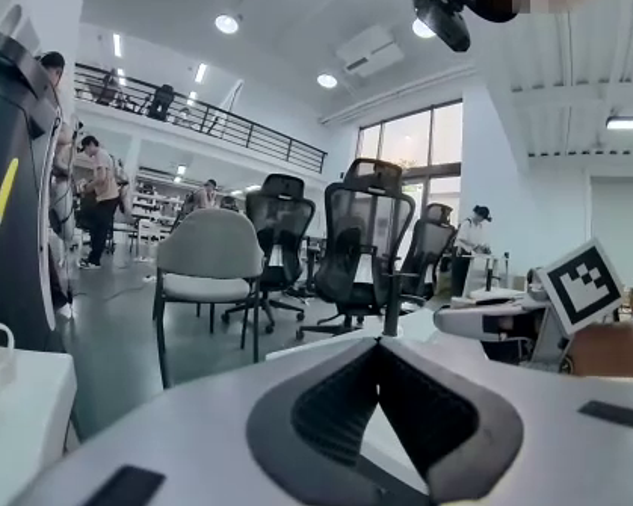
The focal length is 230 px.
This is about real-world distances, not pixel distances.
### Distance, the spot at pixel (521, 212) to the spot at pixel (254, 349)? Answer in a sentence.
Measured in 3D, the distance from the spot at pixel (521, 212) to the spot at pixel (254, 349) is 4.16 metres.

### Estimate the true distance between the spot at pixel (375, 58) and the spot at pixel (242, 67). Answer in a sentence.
The distance of the spot at pixel (375, 58) from the spot at pixel (242, 67) is about 3.28 metres.

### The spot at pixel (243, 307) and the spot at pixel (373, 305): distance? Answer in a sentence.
The distance of the spot at pixel (243, 307) from the spot at pixel (373, 305) is about 1.13 metres.

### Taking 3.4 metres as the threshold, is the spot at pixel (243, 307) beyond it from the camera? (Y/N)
N.

